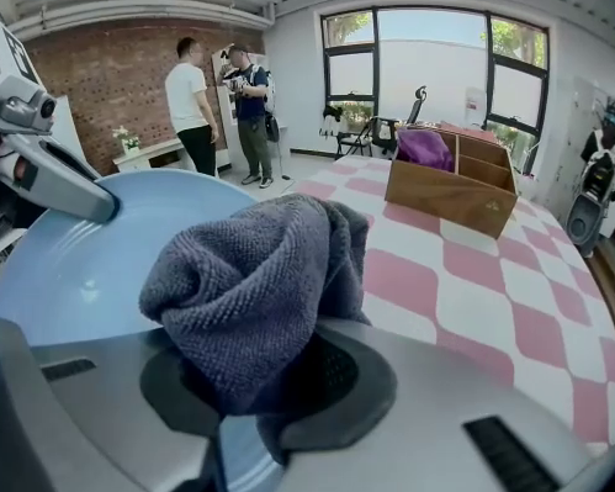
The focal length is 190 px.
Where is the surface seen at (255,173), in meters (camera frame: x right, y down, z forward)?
(-0.665, -0.952, 2.245)

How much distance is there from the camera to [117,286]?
10.5 centimetres

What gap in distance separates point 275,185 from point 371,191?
2093mm

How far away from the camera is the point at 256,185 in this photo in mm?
2249

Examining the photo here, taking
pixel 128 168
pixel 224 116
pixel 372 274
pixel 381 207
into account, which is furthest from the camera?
pixel 224 116

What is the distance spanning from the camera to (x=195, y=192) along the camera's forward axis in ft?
0.393

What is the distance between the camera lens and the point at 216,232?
0.220 feet

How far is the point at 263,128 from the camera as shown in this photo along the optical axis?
69.77 inches

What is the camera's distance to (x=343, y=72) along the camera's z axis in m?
2.308

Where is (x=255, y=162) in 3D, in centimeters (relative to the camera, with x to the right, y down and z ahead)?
(-63.3, -105.0, 211.4)

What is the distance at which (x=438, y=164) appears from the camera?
23.8 centimetres

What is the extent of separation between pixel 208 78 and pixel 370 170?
3.069m

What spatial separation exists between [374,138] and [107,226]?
2758 mm

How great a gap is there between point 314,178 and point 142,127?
2634 millimetres

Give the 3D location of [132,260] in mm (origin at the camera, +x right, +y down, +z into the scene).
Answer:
(-139, 17, 112)

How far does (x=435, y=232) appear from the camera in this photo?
0.238 meters

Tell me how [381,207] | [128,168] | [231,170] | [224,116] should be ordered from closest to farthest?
1. [381,207]
2. [128,168]
3. [224,116]
4. [231,170]

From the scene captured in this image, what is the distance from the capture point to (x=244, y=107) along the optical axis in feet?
5.136

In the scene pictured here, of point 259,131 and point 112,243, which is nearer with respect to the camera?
point 112,243

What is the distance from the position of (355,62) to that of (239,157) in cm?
246.6

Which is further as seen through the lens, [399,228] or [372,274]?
[399,228]
